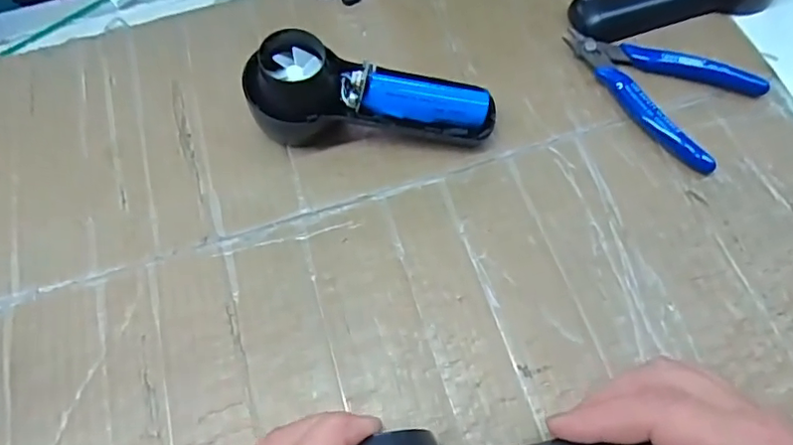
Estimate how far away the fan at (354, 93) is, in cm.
33.4
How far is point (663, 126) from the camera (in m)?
0.347
